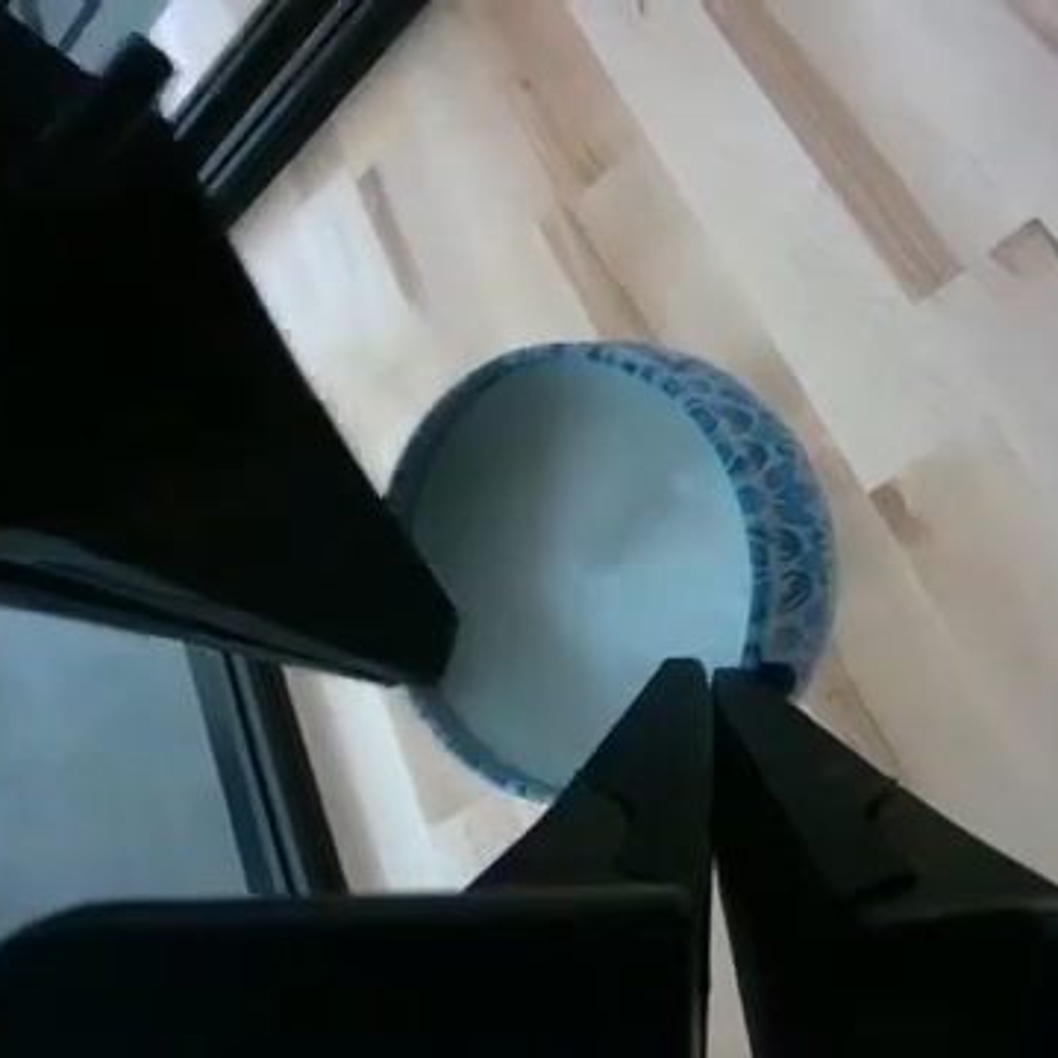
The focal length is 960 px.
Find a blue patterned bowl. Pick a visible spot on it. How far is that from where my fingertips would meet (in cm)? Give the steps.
Where the fingertips would meet: pixel (717, 705), depth ≈ 11.0 cm
Blue patterned bowl: pixel (603, 495), depth ≈ 12.5 cm
Ahead = object depth − fingertip depth = 12.5 − 11.0 = 1.5 cm
Right of the fingertips ≈ -1.3 cm
Down from the fingertips ≈ -2.5 cm
Straight-line distance = √(ahead² + right² + down²) = √(1.5² + (-1.3)² + (-2.5)²) = 3.2 cm
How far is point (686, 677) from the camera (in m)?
0.102
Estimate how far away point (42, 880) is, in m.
2.019
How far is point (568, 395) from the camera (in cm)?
12.4
